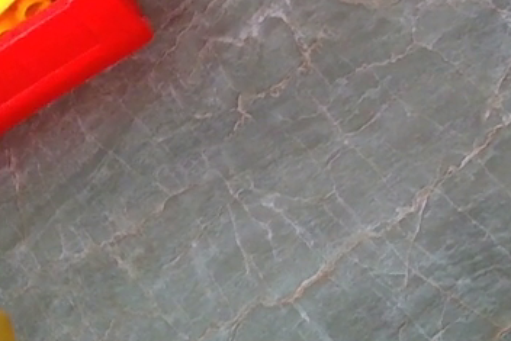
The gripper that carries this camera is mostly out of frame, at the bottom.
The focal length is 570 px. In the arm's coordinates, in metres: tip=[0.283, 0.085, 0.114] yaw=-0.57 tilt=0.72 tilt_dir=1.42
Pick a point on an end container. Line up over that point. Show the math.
End container: at (19, 80)
Where the gripper would land: (405, 288)
Error right in the image ≈ -0.128 m
Error up in the image ≈ 0.071 m
Image right, in the arm's axes = (cos(yaw), sin(yaw)) = (cos(-0.57), sin(-0.57)) = (0.842, -0.540)
Image up, in the arm's axes = (-sin(yaw), cos(yaw)) = (0.540, 0.842)
Move = error right × image right + error up × image up = -0.128 × (0.842, -0.540) + 0.071 × (0.540, 0.842) = (-0.069, 0.129) m
Goal = tip + move = (0.283, 0.085) + (-0.069, 0.129) = (0.214, 0.214) m
Length of the move = √((-0.069)² + 0.129²) = 0.146 m
Already lined up (within 0.02 m)? 0.146 ≥ 0.02, so no
